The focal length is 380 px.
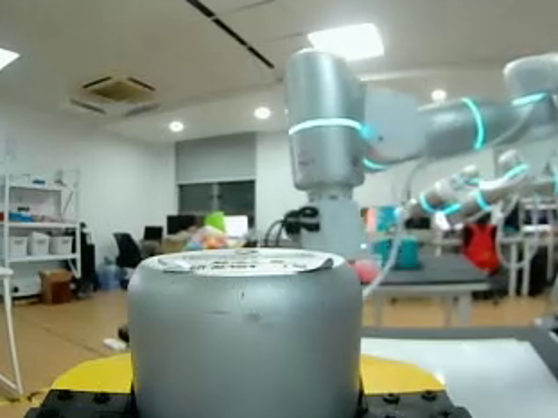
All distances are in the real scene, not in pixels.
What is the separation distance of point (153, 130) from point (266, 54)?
8.571 ft

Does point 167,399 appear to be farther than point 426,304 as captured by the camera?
No

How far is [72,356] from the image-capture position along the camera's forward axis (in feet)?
7.653

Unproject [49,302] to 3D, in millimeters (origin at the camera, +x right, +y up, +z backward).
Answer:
(-2693, -1138, -3816)

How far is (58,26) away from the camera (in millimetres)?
2489

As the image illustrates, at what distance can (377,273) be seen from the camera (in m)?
1.603

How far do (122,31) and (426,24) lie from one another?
2.595m

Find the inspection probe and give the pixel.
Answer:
[246, 287]

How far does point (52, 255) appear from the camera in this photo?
4.067m

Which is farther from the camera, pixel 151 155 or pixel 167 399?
pixel 151 155

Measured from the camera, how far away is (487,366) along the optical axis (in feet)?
1.678

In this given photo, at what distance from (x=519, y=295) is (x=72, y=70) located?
576.7 centimetres

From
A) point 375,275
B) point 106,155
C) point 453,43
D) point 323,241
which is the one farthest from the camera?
point 106,155

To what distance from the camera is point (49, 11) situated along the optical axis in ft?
7.436

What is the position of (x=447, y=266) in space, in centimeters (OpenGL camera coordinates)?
(94.8, -32.6, -197.3)

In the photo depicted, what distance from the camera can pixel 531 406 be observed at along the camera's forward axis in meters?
0.355

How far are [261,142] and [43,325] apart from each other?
3851mm

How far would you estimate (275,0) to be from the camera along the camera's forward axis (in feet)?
8.360
